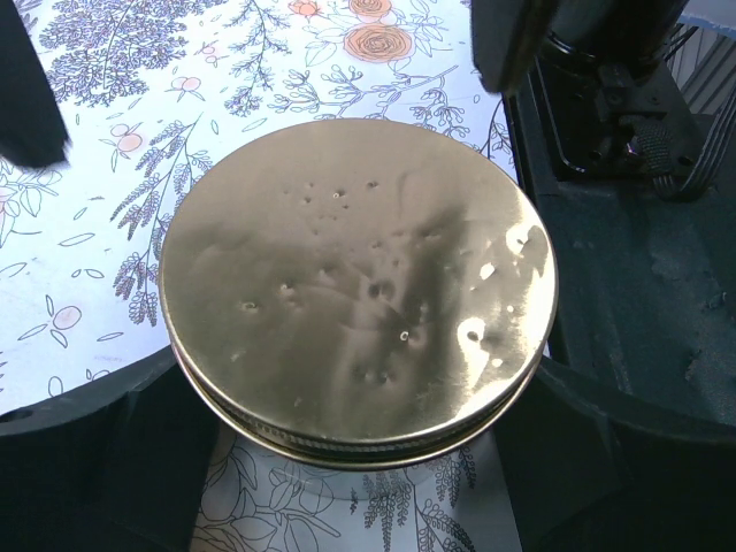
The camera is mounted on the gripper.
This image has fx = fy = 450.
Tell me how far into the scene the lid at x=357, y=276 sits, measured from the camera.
9 centimeters

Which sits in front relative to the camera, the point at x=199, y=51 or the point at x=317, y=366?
The point at x=317, y=366

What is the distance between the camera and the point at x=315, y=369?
8 centimeters

